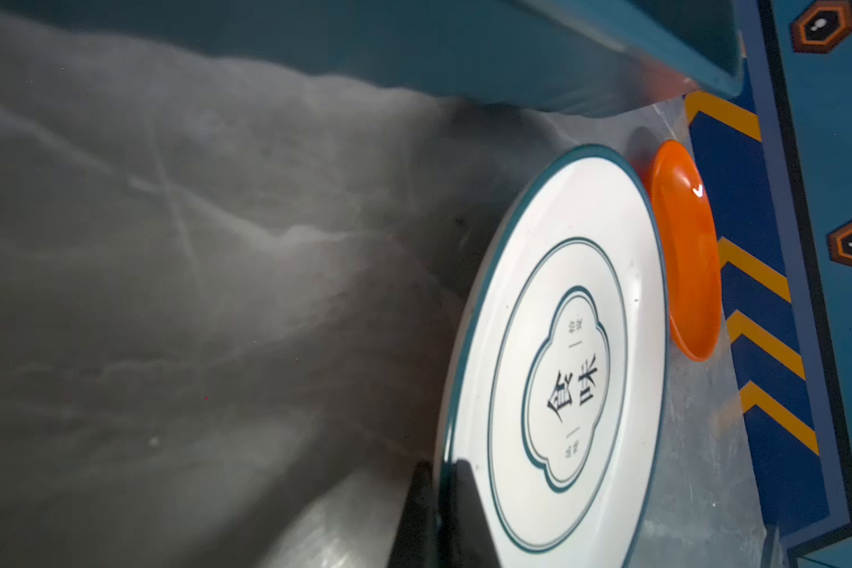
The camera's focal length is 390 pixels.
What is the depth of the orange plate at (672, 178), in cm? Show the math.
Actual size: about 15.1 cm
Edge pixels: (666, 141), (707, 357)
Size in the image = sqrt((707 - 666)^2 + (357 - 141)^2) = 220 px
Depth = focal length * actual size / size in the image = 390 * 15.1 / 220 = 26.8 cm
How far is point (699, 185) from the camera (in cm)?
31.4
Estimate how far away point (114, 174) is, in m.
0.079
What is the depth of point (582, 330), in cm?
16.9
